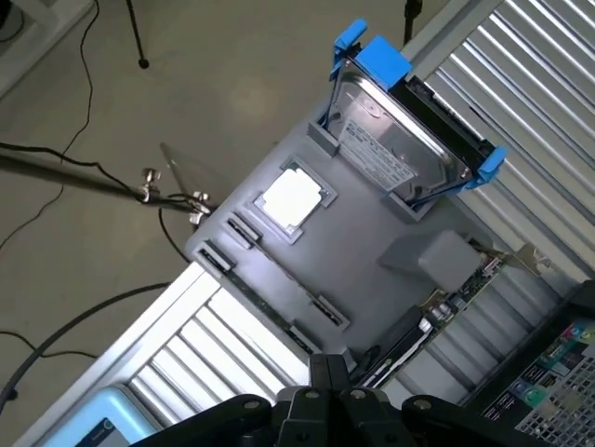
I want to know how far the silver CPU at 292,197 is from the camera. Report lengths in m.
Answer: 0.336
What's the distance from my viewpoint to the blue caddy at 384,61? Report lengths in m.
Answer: 0.198
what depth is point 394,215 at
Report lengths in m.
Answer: 0.347
